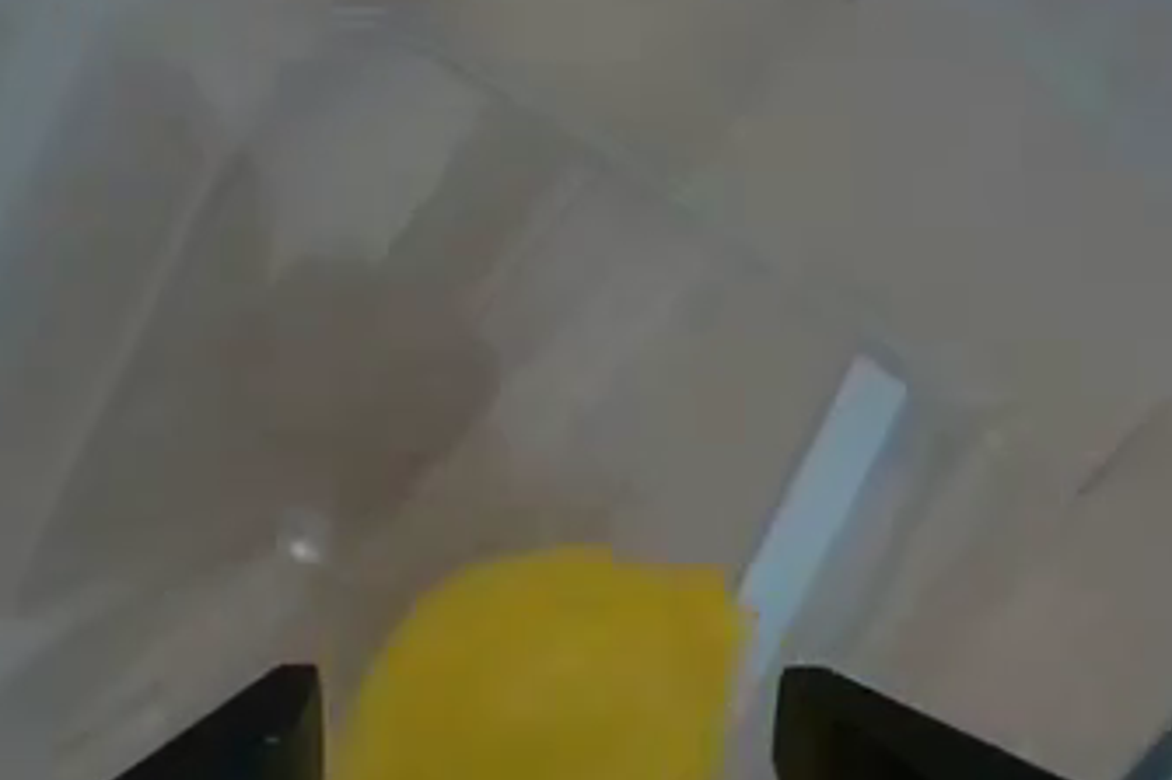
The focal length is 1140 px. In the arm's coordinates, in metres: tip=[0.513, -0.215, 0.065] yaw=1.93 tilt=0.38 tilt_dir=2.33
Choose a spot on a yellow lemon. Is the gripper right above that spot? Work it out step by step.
Yellow lemon: at (540, 711)
Going straight down, the gripper lands at: (381, 583)
Error right in the picture ≈ 0.014 m
Error up in the picture ≈ -0.012 m
Picture right, in the arm's axes = (cos(yaw), sin(yaw)) = (cos(1.93), sin(1.93)) = (-0.352, 0.936)
Picture up, in the arm's axes = (-sin(yaw), cos(yaw)) = (-0.936, -0.352)
Move = error right × picture right + error up × picture up = 0.014 × (-0.352, 0.936) + (-0.012) × (-0.936, -0.352) = (0.006, 0.017) m
Goal = tip + move = (0.513, -0.215) + (0.006, 0.017) = (0.519, -0.198) m
Length of the move = √(0.006² + 0.017²) = 0.018 m
Lined up (within 0.02 m)? 0.018 < 0.02, so yes
